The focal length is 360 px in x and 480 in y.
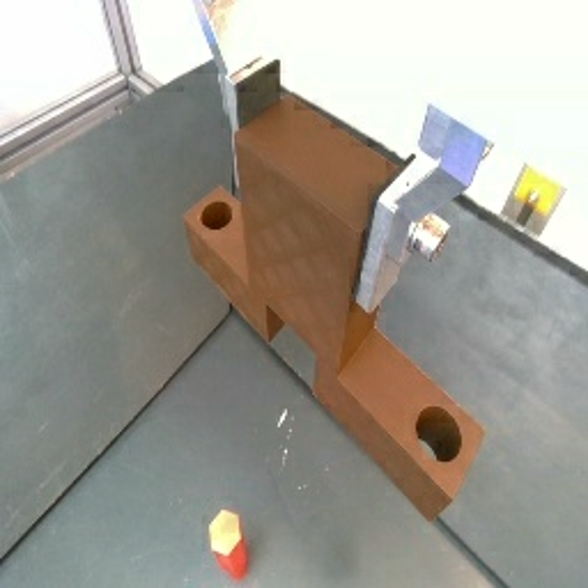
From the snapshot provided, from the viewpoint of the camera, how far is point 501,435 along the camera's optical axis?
31.3 centimetres

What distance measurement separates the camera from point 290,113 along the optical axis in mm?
138

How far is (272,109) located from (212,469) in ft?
0.978

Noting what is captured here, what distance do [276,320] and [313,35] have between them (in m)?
0.369

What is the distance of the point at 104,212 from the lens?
362mm

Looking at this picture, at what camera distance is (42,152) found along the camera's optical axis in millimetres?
648

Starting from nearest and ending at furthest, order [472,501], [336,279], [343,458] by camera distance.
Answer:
[336,279], [472,501], [343,458]

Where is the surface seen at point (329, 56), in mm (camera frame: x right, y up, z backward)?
(54, 231, -457)

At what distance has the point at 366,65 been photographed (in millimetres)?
423

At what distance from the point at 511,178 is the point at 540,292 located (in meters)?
0.110

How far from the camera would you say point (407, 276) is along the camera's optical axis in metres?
0.349

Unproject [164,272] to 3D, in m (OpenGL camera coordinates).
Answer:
(-0.136, 0.020, -0.397)

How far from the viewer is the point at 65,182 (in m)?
0.342

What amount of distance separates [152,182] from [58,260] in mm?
110

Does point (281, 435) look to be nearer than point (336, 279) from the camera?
No

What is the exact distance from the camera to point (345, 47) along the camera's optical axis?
0.436 m

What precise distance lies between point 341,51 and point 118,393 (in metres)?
0.394

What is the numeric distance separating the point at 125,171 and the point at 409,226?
34.7 centimetres

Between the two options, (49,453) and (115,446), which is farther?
(115,446)

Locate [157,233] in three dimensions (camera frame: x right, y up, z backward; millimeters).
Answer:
(-142, 52, -392)

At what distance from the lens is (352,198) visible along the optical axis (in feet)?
0.377

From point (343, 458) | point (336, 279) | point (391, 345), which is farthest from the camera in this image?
point (343, 458)

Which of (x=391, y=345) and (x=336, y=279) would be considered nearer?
(x=336, y=279)
